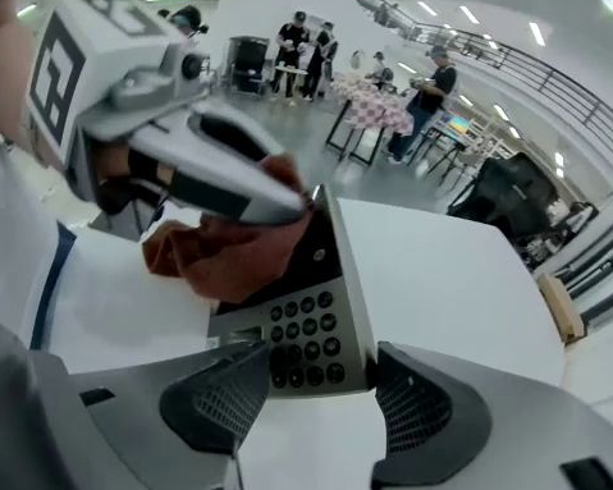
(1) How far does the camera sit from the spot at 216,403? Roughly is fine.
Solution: Roughly 6 cm.
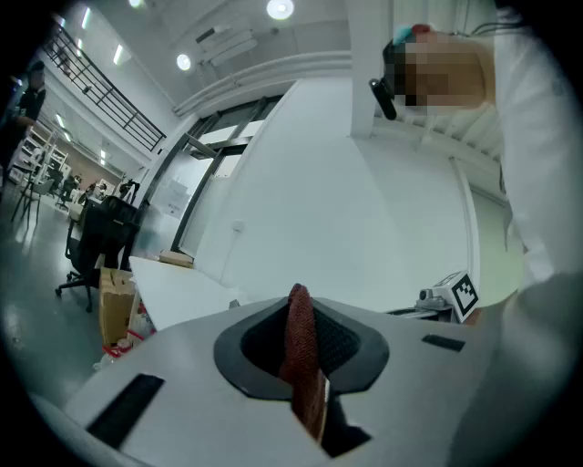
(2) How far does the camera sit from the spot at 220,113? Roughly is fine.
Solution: Roughly 297 cm.
